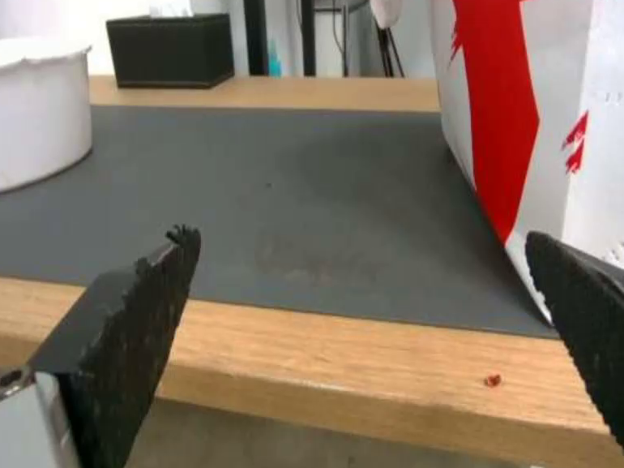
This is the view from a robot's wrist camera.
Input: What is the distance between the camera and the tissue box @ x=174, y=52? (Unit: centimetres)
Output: 75.2 centimetres
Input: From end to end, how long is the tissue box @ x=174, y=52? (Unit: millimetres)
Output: 232 millimetres
